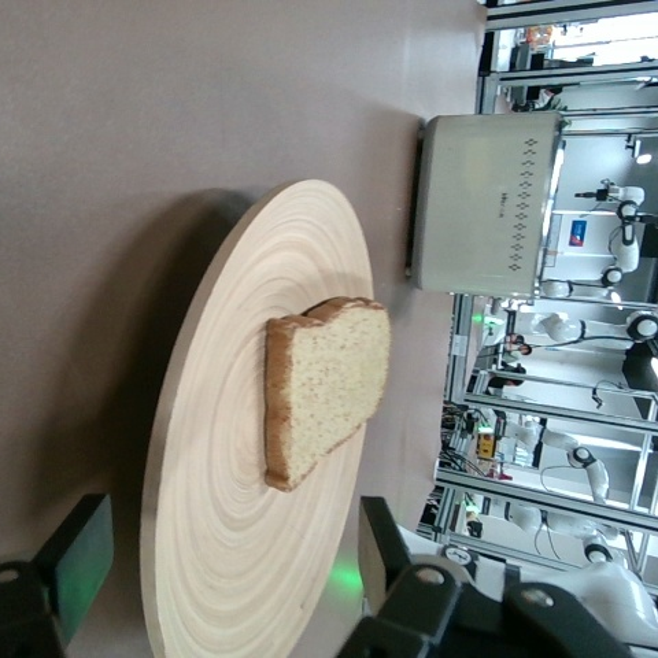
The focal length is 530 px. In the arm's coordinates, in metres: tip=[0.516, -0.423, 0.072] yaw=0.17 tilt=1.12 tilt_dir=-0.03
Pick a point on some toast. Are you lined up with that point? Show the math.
Toast: pixel (329, 385)
Where the gripper would land if it went straight down: (48, 479)
Error right in the picture ≈ 0.207 m
Error up in the picture ≈ -0.029 m, after correcting for the viewing angle (in raw pixels, the point is above the landing spot)
Picture right, in the arm's axes = (cos(yaw), sin(yaw)) = (cos(0.17), sin(0.17)) = (0.986, 0.169)
Picture up, in the arm's axes = (-sin(yaw), cos(yaw)) = (-0.169, 0.986)
Move = error right * picture right + error up * picture up = 0.207 * (0.986, 0.169) + (-0.029) * (-0.169, 0.986) = (0.209, 0.006) m
Goal = tip + move = (0.516, -0.423) + (0.209, 0.006) = (0.725, -0.417) m
Distance to move = sqrt(0.209^2 + 0.006^2) = 0.209 m
Lined up (within 0.02 m)? 0.209 >= 0.02, so no
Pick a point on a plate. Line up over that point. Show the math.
Plate: pixel (277, 261)
Where the gripper would land if it went straight down: (48, 479)
Error right in the picture ≈ 0.152 m
Error up in the picture ≈ 0.063 m
Picture right, in the arm's axes = (cos(yaw), sin(yaw)) = (cos(0.17), sin(0.17)) = (0.986, 0.169)
Picture up, in the arm's axes = (-sin(yaw), cos(yaw)) = (-0.169, 0.986)
Move = error right * picture right + error up * picture up = 0.152 * (0.986, 0.169) + 0.063 * (-0.169, 0.986) = (0.139, 0.088) m
Goal = tip + move = (0.516, -0.423) + (0.139, 0.088) = (0.655, -0.335) m
Distance to move = sqrt(0.139^2 + 0.088^2) = 0.165 m
Lined up already (within 0.02 m)? 0.165 >= 0.02, so no
